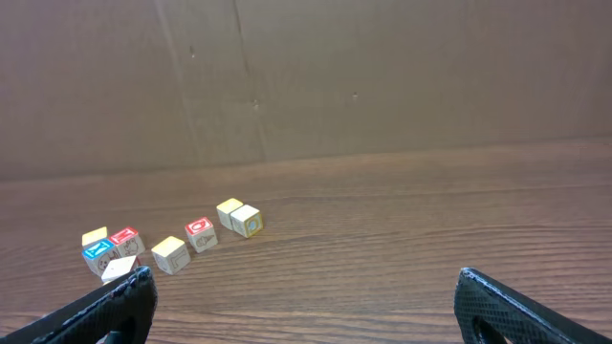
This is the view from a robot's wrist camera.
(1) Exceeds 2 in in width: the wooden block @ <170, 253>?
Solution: No
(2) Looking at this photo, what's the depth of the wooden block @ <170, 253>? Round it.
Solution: 14 in
